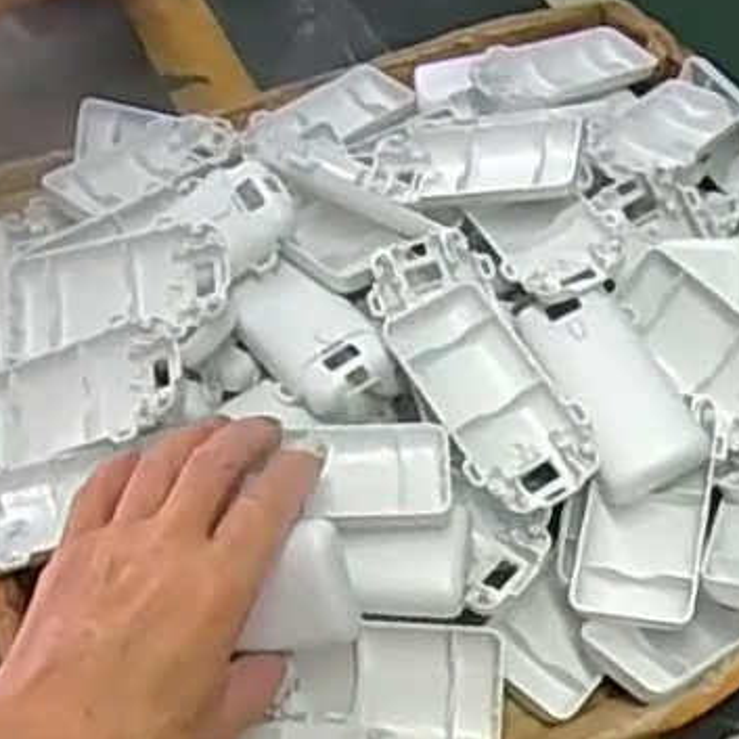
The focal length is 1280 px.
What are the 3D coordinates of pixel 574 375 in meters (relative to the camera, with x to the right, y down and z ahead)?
(0.080, 0.002, 0.492)

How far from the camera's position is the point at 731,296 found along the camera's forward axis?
520mm

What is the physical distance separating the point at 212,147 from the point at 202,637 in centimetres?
31.9

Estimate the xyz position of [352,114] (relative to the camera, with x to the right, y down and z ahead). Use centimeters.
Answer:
(-0.8, -13.5, 67.1)

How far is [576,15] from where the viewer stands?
68.5 cm

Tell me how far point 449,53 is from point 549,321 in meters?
0.234

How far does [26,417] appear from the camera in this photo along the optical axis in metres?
0.529

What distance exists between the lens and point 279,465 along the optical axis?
447 mm

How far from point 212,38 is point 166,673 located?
50.5cm

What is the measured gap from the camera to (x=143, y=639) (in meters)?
0.393

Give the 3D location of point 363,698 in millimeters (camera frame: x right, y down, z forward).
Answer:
(-2, 119, 474)

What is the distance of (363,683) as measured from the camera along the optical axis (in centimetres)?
47.7

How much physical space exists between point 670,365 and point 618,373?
0.037m

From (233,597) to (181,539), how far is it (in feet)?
0.091

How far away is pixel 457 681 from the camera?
47.0 centimetres

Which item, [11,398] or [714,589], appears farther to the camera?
[11,398]

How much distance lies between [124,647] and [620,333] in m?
0.228

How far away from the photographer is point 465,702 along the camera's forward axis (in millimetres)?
468

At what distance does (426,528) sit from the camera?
462 mm

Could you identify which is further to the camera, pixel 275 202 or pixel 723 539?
pixel 275 202

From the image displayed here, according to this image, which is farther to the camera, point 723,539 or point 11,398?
point 11,398
